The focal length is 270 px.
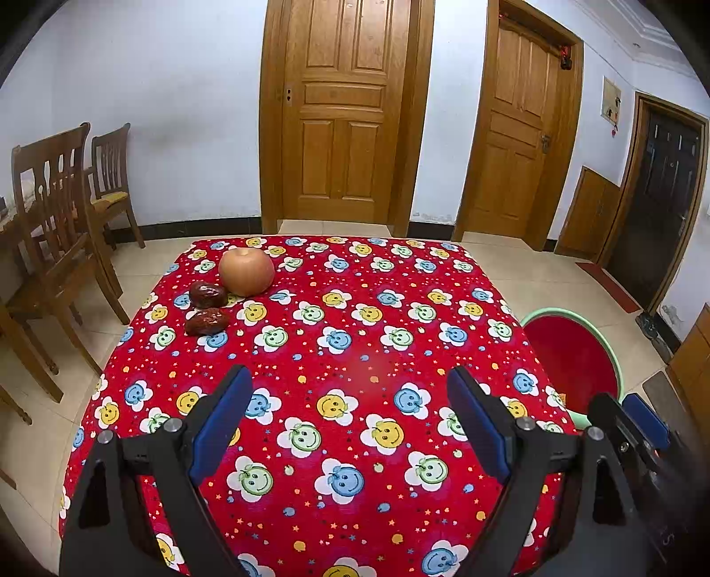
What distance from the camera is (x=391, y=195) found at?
1.855m

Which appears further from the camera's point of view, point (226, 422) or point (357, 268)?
point (357, 268)

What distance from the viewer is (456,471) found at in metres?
0.187

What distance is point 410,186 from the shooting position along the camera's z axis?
1.630 meters

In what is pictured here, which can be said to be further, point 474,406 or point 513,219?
point 513,219

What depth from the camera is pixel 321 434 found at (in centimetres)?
21.3

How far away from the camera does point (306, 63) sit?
1271 mm

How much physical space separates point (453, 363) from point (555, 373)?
1.215 feet

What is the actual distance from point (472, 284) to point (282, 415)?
34.1 cm

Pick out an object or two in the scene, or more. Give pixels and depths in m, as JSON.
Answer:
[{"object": "wooden door", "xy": [341, 111], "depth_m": 1.494}, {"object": "red smiley-flower tablecloth", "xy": [355, 337], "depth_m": 0.312}, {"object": "green-rimmed red bin", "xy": [572, 355], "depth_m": 0.405}, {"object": "apple", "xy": [247, 271], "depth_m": 0.332}]

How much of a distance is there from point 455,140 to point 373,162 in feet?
1.907

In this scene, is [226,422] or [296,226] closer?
[226,422]

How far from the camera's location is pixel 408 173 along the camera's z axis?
158.0 centimetres

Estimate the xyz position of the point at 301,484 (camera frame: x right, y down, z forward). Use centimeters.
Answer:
(-4.0, 14.9, 17.4)

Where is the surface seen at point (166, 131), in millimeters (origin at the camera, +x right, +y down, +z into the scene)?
(-1161, -1017, 1188)

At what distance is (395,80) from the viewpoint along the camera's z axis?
53.51 inches

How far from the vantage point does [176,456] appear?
0.054 meters

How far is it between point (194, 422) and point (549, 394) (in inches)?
13.60
